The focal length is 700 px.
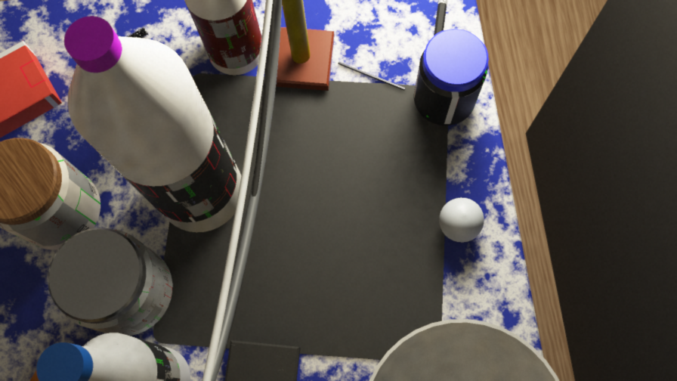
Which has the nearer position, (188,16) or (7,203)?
(7,203)

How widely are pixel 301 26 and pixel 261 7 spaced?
0.128 metres

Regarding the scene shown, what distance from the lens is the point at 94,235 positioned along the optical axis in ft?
1.994

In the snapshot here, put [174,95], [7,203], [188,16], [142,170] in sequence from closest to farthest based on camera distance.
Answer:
[174,95] → [142,170] → [7,203] → [188,16]

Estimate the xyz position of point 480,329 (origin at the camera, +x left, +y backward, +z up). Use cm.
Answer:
(-12.4, -61.8, -12.2)

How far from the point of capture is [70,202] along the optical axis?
642 mm

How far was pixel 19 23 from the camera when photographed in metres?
0.782

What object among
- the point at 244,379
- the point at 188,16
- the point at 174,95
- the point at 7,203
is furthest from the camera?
the point at 188,16

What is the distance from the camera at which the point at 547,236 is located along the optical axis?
135.0cm

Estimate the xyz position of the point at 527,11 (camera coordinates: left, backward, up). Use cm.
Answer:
(-40.4, -150.2, 38.1)

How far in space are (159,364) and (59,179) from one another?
0.190 metres

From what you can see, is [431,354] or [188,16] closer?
[431,354]

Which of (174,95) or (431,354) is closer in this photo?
(174,95)

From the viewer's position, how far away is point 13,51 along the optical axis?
742 mm

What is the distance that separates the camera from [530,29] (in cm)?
148.9

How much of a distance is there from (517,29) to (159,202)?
1091 mm

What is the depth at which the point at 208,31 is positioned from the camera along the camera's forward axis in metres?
0.671

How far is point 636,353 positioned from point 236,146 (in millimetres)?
645

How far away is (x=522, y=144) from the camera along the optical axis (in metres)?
1.415

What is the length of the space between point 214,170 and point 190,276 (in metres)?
0.147

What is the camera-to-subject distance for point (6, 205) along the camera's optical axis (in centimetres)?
60.7

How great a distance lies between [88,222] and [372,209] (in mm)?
281

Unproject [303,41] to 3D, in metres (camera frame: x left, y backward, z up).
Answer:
(0.035, -0.700, 0.148)
